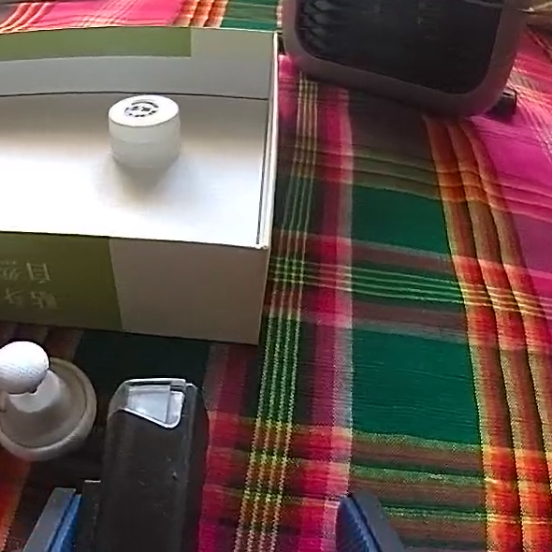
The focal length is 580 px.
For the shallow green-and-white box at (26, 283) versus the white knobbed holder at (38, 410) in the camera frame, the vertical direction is up.
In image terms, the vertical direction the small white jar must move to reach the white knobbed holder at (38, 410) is down.
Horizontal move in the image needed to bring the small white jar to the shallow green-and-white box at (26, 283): left.
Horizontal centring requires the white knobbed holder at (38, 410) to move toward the right.
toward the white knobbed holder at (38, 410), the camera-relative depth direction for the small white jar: closer
